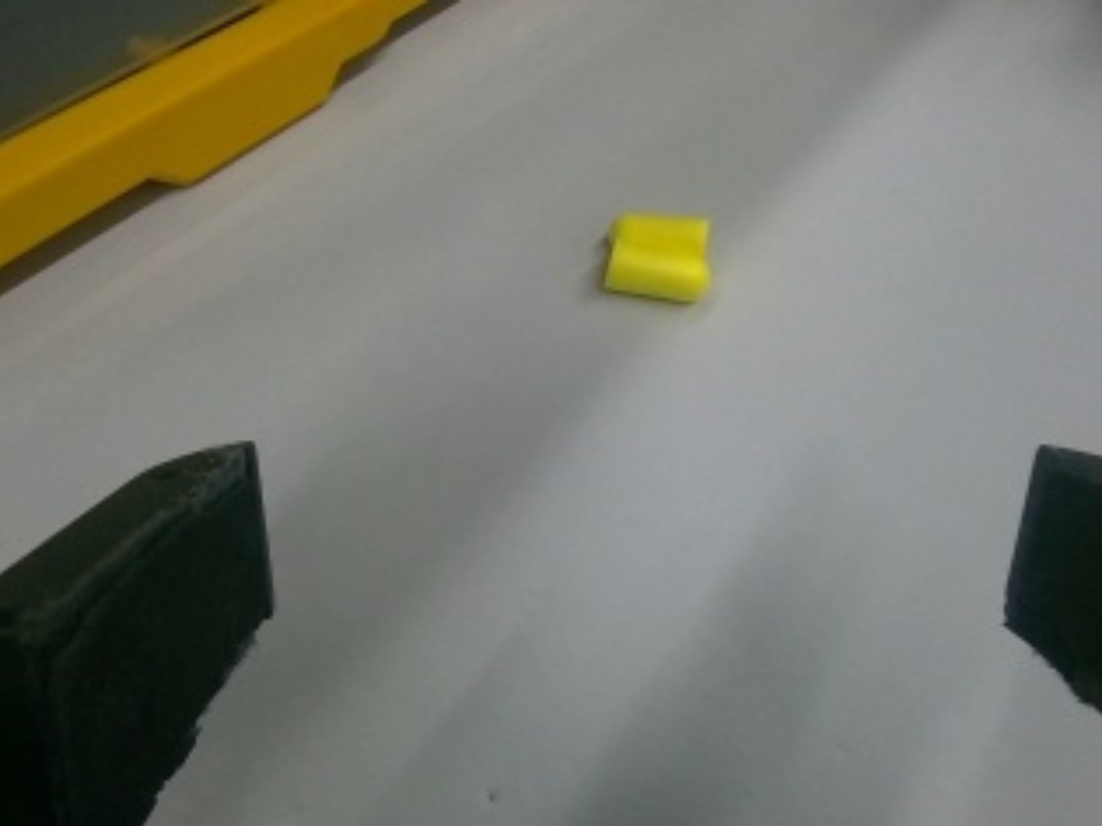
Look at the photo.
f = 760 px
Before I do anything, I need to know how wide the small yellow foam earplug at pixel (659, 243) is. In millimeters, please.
23

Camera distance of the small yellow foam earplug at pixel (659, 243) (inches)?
7.4

